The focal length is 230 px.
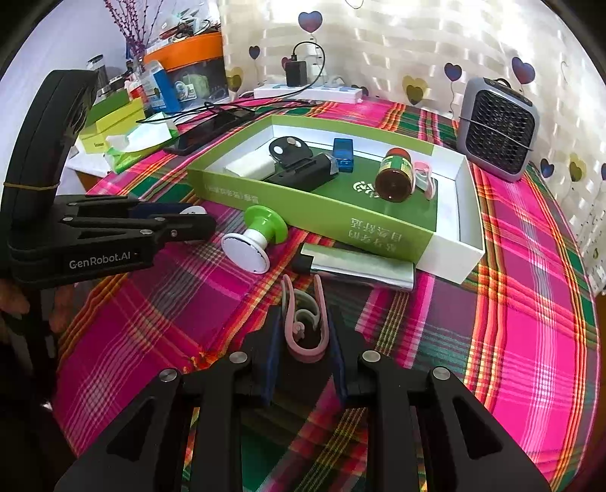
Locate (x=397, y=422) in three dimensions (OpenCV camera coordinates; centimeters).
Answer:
(2.6, 4.5, 4.6)

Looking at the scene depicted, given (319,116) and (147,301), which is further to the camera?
(319,116)

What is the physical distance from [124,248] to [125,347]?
83 mm

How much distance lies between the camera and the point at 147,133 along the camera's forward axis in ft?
0.967

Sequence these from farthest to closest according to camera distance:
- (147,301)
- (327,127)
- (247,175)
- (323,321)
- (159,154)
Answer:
(159,154) → (327,127) → (247,175) → (147,301) → (323,321)

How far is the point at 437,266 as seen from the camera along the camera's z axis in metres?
0.134

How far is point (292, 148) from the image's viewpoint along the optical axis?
22.5 cm

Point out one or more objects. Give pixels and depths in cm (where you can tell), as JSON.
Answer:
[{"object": "orange-lidded bin", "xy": [189, 49]}, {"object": "pink clip", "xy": [305, 322], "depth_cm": 11.8}]

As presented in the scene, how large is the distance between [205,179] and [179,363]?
145 mm

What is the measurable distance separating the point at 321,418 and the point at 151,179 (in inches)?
12.42

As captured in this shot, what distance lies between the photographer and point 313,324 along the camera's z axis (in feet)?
0.382

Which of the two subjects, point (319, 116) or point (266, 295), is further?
point (319, 116)

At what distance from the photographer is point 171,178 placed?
0.801ft

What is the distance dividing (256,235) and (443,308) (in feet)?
0.418

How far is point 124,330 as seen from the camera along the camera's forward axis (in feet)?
0.402

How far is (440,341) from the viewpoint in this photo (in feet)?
0.371

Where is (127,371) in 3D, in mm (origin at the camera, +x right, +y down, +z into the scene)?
(-112, 75, 104)

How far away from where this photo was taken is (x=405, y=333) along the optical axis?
0.119 meters
